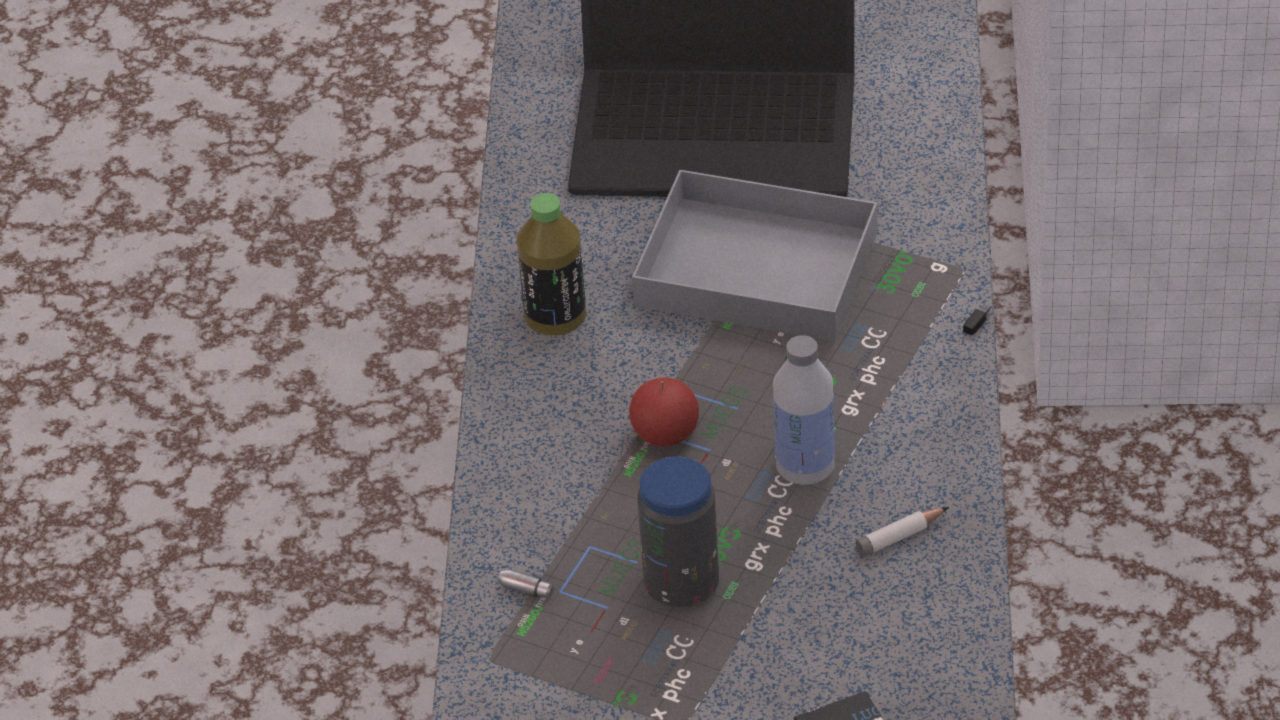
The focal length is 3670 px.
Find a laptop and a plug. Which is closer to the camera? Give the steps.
Laptop: pixel (714, 94), depth ≈ 404.5 cm
Plug: pixel (525, 583), depth ≈ 353.2 cm
Compare the depths: 353.2 < 404.5
Answer: plug
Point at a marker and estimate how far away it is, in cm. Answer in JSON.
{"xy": [896, 531], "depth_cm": 355.8}
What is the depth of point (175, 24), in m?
5.480
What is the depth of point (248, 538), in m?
4.719
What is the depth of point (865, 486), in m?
3.626
